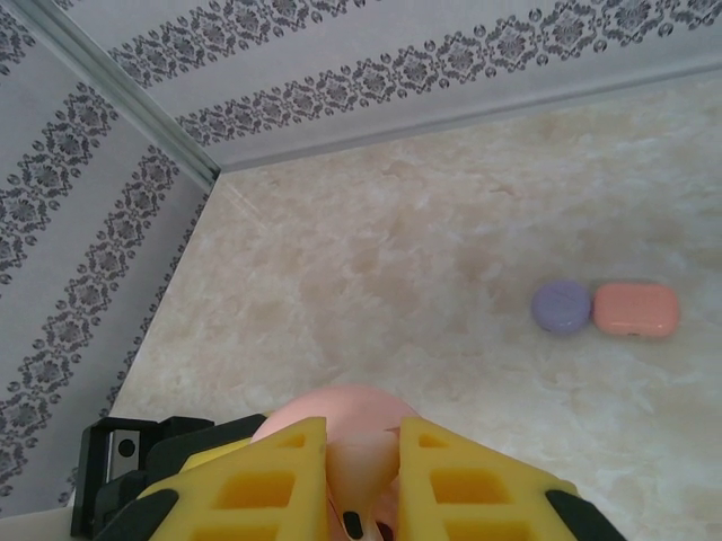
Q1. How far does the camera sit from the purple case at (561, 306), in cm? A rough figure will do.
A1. 38 cm.

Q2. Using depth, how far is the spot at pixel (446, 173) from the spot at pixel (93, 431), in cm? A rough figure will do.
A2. 48 cm.

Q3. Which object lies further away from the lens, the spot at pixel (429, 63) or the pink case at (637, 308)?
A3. The spot at pixel (429, 63).

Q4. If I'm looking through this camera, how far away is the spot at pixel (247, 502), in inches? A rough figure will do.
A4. 3 in.

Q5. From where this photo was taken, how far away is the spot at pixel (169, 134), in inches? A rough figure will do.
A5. 30 in.

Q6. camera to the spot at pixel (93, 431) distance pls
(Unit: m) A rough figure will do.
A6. 0.15 m.

